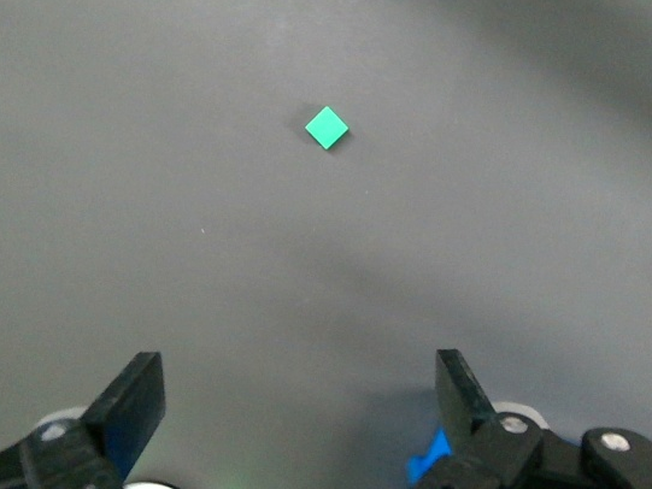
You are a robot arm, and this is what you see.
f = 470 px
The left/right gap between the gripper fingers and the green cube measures 7mm right.
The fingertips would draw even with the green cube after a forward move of 380mm.
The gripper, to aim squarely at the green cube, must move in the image up.
